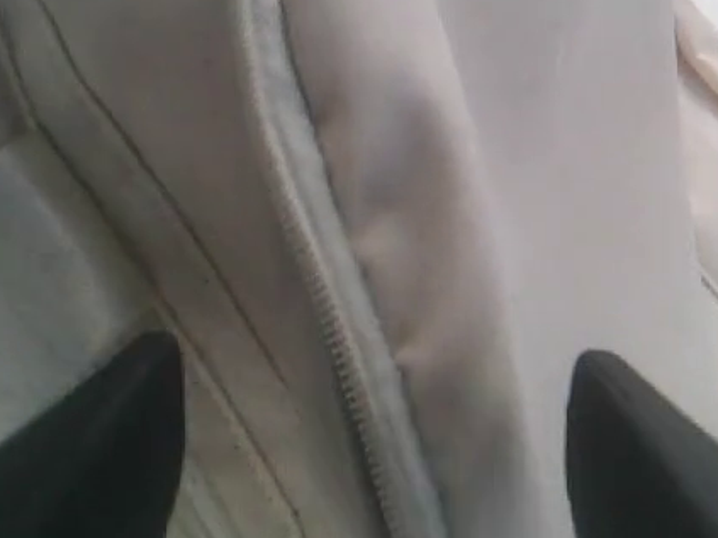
Q1. Could you estimate how far the zipper at (316, 269) is from the camera? If something is missing from the image, reply "null".
A1. 12.3 centimeters

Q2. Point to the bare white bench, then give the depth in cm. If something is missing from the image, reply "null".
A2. null

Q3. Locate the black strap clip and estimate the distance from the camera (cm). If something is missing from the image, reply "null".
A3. null

